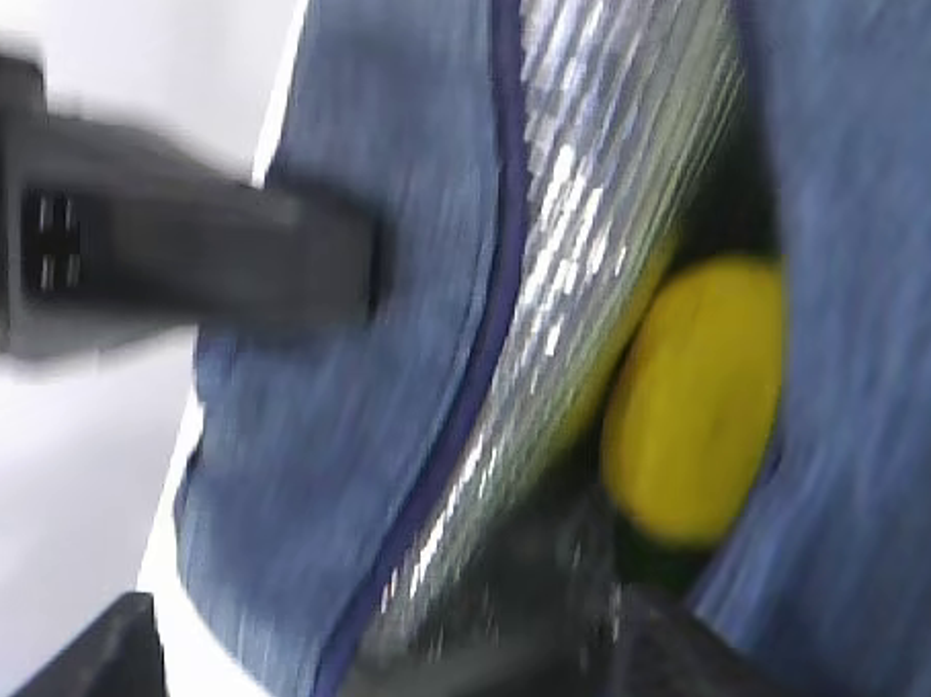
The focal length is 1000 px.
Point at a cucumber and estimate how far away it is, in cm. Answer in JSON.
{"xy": [503, 638], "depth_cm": 23.9}
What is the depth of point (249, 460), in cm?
19.2
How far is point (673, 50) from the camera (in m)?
0.175
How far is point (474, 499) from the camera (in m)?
0.192
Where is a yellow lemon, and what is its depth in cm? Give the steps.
Pixel: (698, 392)
Opposite edges: (653, 539), (740, 257)
Size in the image = √((740 − 653)² + (539 − 257)²) = 295 px
Physical size ≈ 6.3 cm
Depth = focal length × physical size / size in the image = 1000 × 6.3 / 295 = 21.4 cm
